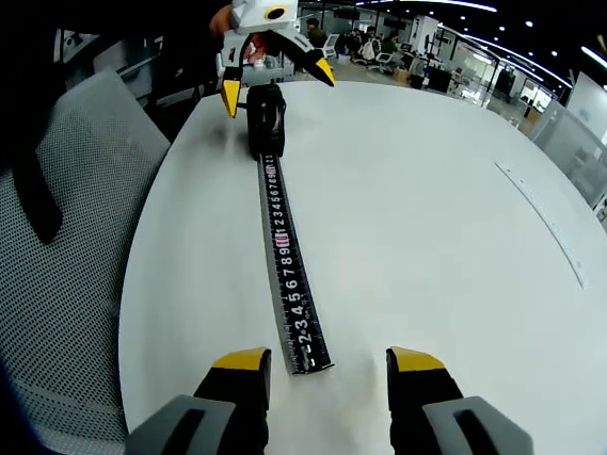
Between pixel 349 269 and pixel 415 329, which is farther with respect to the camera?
pixel 349 269

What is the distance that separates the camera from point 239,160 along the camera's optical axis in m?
0.28

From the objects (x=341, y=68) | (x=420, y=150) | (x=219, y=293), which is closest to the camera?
(x=219, y=293)

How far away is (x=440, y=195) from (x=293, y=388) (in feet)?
0.84

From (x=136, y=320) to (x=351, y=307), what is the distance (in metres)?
0.18

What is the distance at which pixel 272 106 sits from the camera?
240 millimetres

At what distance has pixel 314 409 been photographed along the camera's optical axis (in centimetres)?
10.9

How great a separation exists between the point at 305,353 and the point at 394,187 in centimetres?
20.3

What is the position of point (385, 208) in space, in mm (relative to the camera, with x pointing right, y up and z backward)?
(84, 21, -221)

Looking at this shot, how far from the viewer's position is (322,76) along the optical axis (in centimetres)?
29.6

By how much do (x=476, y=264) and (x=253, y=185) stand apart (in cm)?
25.0

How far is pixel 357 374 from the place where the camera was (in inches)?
4.86

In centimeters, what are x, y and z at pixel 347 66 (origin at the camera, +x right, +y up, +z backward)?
(81.0, 336.8, -376.3)

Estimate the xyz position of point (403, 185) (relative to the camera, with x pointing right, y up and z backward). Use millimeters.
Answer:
(118, 51, -247)

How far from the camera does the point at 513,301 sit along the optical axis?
14.5cm

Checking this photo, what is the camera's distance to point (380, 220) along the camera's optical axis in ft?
0.69

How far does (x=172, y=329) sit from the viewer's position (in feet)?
0.46

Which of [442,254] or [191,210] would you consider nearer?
[442,254]

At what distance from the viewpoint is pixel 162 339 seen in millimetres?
136

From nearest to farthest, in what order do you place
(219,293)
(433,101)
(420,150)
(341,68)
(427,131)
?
1. (219,293)
2. (420,150)
3. (427,131)
4. (433,101)
5. (341,68)

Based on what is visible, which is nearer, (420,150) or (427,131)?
(420,150)

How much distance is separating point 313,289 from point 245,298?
2.03 inches

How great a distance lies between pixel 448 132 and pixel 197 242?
49.3cm
